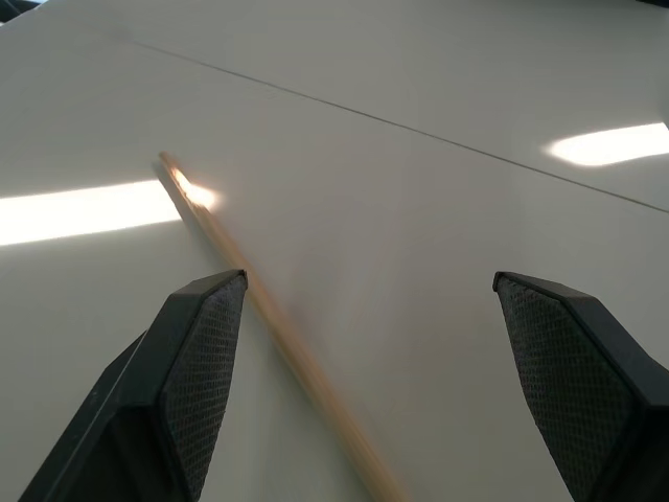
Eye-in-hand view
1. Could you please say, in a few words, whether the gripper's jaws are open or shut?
They are open.
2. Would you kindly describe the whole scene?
A thin, light brown wooden rod lies on a smooth, pale surface between and beyond two dark gripper fingers with textured pads. Bright patches of light fall on the surface at the left and right, and a thin dark line runs across it in the background.
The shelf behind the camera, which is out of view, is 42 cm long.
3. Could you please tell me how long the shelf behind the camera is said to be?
The shelf is said to be 42 cm long.
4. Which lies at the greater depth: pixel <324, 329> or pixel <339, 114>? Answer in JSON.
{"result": "pixel <339, 114>"}
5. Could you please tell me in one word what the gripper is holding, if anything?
Nothing
